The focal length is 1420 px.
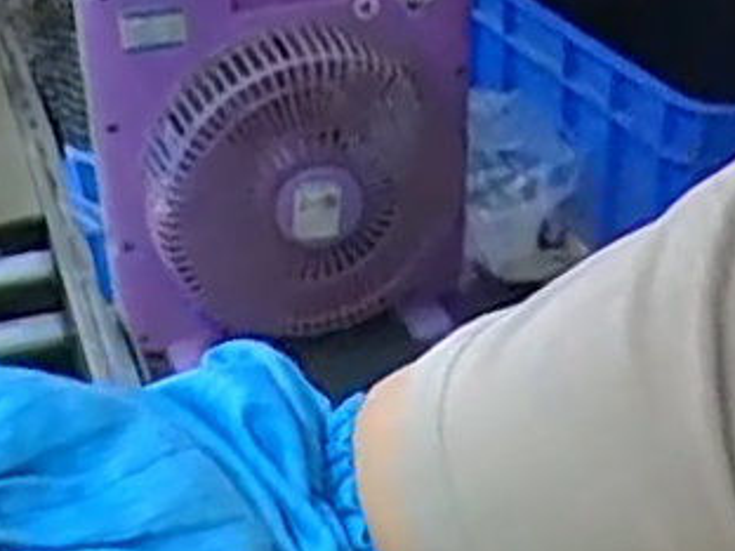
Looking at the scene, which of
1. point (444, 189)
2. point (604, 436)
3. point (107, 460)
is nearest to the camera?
point (107, 460)

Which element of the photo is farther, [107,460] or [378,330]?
[378,330]

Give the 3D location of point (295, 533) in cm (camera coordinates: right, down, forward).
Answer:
(-1.5, 5.2, 28.6)

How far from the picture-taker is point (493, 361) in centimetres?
29.3

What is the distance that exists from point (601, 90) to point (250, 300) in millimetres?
386

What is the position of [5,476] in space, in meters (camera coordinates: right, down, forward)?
(-0.060, 0.033, 0.231)

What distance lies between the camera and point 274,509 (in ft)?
0.945

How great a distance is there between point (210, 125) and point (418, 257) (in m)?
0.241

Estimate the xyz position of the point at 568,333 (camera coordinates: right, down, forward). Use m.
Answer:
(0.040, 0.012, 0.283)

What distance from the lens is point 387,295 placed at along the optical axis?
1.218 meters

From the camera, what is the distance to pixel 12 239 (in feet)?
5.194

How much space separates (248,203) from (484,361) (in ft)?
2.748

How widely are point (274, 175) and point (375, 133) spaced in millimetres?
93

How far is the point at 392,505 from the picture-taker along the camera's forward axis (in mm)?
294

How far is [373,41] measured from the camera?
1130 mm

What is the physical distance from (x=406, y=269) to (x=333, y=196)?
0.363ft

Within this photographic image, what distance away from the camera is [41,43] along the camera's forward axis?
1.893 m

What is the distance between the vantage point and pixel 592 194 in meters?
1.314

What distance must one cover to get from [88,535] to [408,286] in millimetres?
1004

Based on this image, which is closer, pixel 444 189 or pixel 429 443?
pixel 429 443

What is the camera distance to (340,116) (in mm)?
1128

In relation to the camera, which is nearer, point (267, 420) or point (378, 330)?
point (267, 420)

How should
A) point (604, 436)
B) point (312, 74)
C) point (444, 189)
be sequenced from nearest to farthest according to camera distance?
point (604, 436), point (312, 74), point (444, 189)
